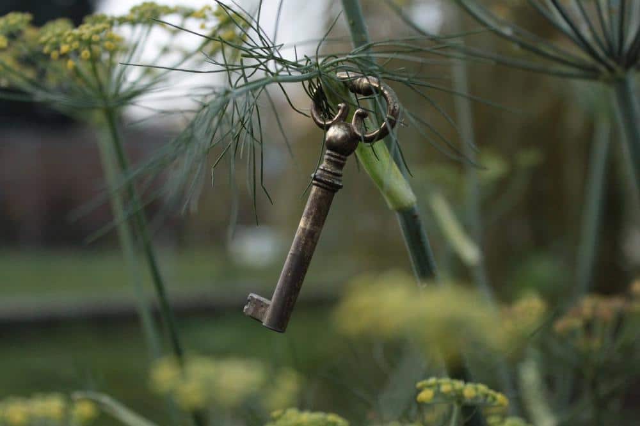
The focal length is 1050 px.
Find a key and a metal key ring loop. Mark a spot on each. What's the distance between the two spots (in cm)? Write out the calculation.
Key: pixel (320, 197), depth ~ 29.3 cm
Metal key ring loop: pixel (360, 113), depth ~ 29.8 cm
Offset in the image plane ~ 2.7 cm
Depth offset = 29.8 - 29.3 = 0.5 cm
Total distance = sqrt(offset in the image plane**2 + depth offset**2) = sqrt(2.7**2 + 0.5**2) = 2.7 cm
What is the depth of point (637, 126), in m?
0.402
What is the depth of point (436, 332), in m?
0.256
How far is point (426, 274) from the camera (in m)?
0.335
